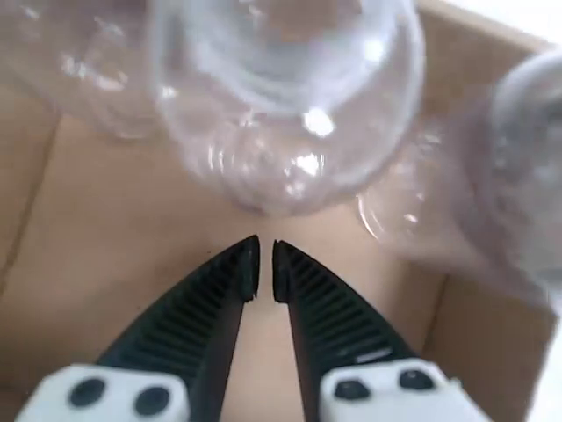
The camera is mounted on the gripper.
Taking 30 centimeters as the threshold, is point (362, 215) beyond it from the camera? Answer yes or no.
No.
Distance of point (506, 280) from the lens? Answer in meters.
0.145 meters.
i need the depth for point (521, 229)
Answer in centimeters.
14.6 centimeters.
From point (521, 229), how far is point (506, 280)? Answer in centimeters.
2.0 centimeters.
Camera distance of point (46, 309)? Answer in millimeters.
143 millimeters.
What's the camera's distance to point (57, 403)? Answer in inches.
2.8 inches.
